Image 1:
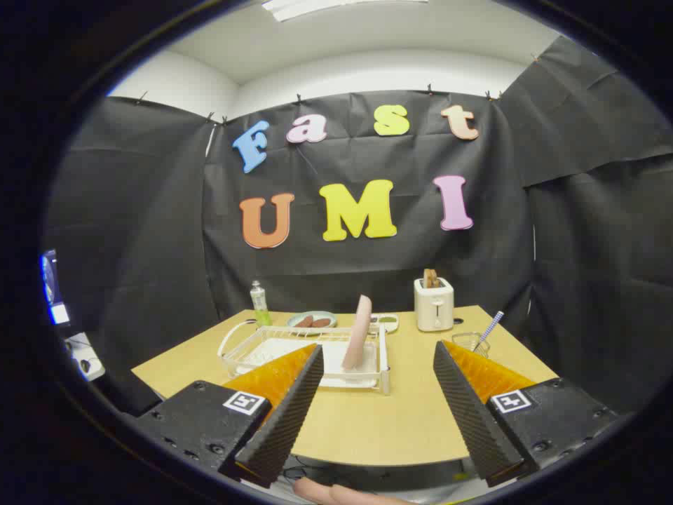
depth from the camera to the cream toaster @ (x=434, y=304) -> ~65.2 centimetres
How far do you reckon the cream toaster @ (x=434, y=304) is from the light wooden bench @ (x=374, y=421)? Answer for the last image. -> ~47.6 centimetres
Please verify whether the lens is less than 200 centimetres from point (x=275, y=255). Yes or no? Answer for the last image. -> yes
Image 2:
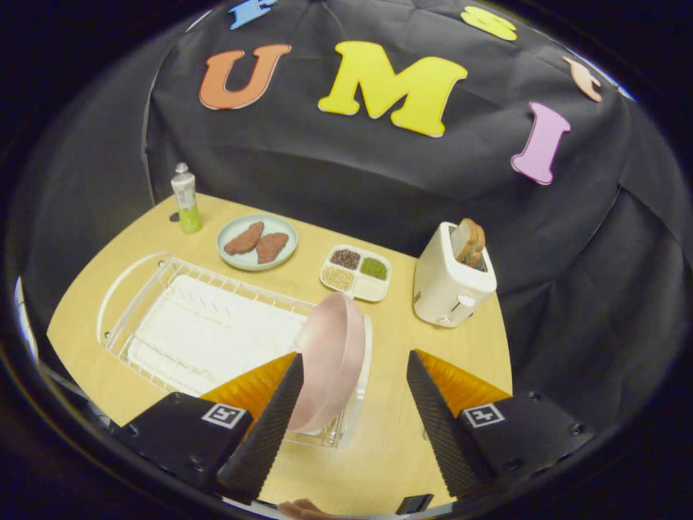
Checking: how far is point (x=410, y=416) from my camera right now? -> ~31.1 centimetres
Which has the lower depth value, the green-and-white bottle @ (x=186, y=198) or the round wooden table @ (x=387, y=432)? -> the round wooden table
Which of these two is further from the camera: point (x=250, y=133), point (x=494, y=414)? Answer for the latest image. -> point (x=250, y=133)
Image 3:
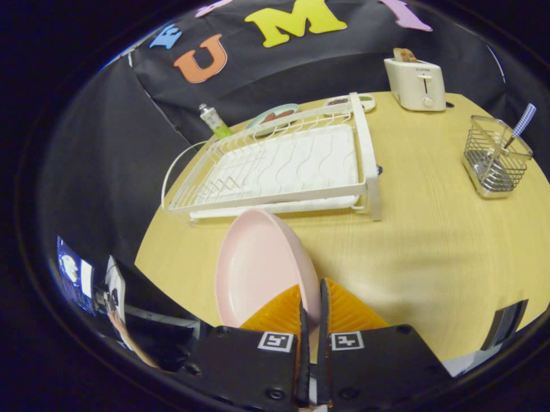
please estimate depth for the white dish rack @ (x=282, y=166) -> ~37.7 centimetres
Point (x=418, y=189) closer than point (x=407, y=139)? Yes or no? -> yes
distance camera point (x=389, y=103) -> ~40.7 centimetres
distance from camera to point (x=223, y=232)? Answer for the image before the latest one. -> ~55.0 centimetres
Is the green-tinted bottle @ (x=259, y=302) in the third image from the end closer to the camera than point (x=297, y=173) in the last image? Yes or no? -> no
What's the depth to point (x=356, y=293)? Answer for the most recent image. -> ~16.7 centimetres
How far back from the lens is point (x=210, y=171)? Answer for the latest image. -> ~52.8 centimetres
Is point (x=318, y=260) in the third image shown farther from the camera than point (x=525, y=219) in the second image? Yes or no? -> no
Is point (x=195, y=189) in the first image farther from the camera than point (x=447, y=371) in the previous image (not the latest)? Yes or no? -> yes
